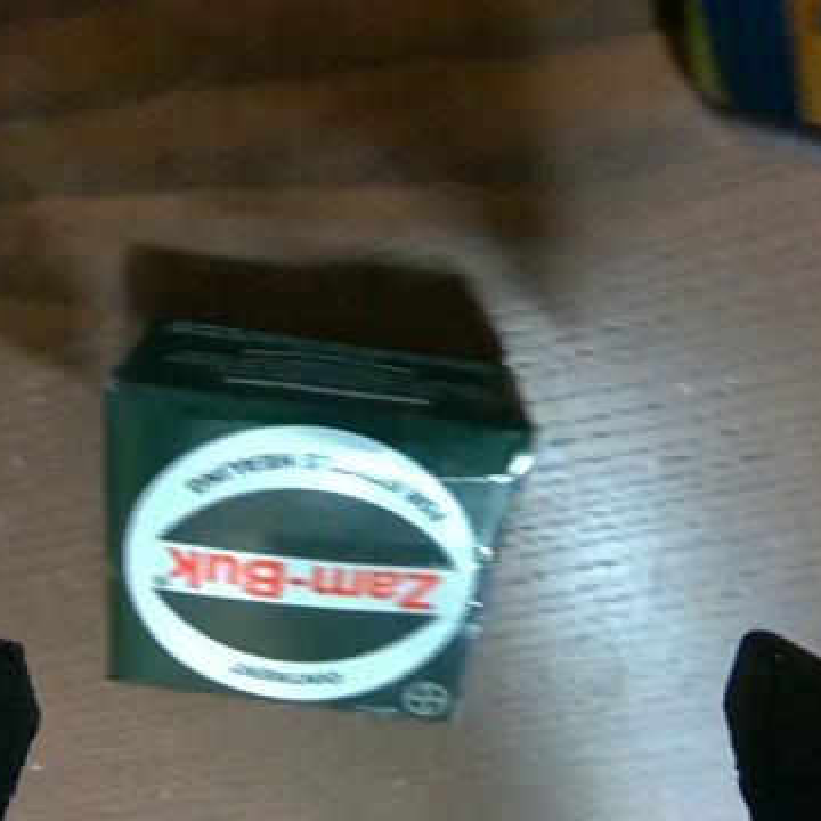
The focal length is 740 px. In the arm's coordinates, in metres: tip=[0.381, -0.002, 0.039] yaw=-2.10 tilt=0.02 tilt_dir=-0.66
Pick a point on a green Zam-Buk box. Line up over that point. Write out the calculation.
Green Zam-Buk box: pixel (318, 459)
Spot straight below the gripper: (356, 569)
Error right in the image ~ -0.006 m
Error up in the image ~ 0.020 m
Image right, in the arm's axes = (cos(yaw), sin(yaw)) = (cos(-2.10), sin(-2.10)) = (-0.505, -0.863)
Image up, in the arm's axes = (-sin(yaw), cos(yaw)) = (0.863, -0.505)
Move = error right * image right + error up * image up = -0.006 * (-0.505, -0.863) + 0.020 * (0.863, -0.505) = (0.020, -0.005) m
Target = tip + move = (0.381, -0.002) + (0.020, -0.005) = (0.401, -0.007) m
Length of the move = sqrt(0.020**2 + (-0.005)**2) = 0.021 m
Lined up before moving (within 0.02 m)? 0.021 >= 0.02, so no
